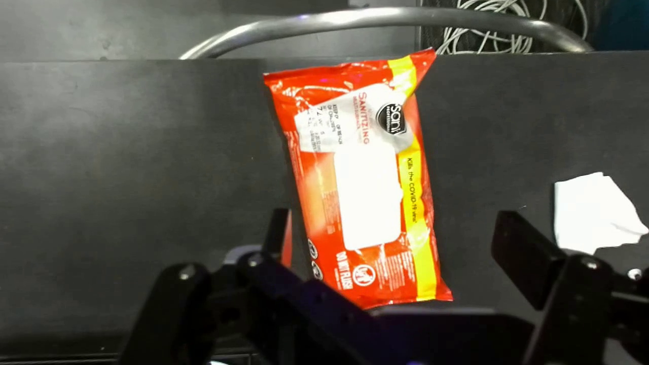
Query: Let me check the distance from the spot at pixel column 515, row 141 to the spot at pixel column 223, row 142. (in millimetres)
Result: 334 mm
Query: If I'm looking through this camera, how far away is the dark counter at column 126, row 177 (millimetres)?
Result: 380 mm
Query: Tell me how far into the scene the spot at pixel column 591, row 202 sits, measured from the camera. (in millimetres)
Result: 473 mm
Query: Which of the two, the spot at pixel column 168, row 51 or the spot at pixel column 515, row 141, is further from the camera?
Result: the spot at pixel column 168, row 51
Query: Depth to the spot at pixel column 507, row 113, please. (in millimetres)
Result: 428 mm
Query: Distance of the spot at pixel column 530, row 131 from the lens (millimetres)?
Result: 439 mm
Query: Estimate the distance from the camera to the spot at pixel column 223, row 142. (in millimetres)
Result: 386 mm
